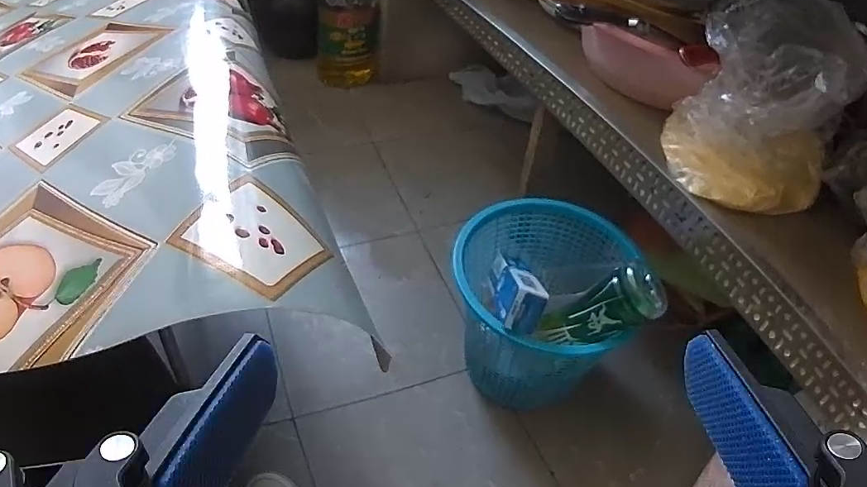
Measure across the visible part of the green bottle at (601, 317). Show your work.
Physical size ≈ 5.6 cm
Endpoints: (590, 289), (609, 336)
Apparent size = √((609 - 590)² + (336 - 289)²) = 51 px
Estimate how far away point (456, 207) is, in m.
0.984
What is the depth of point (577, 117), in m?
0.659
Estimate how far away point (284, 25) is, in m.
1.262
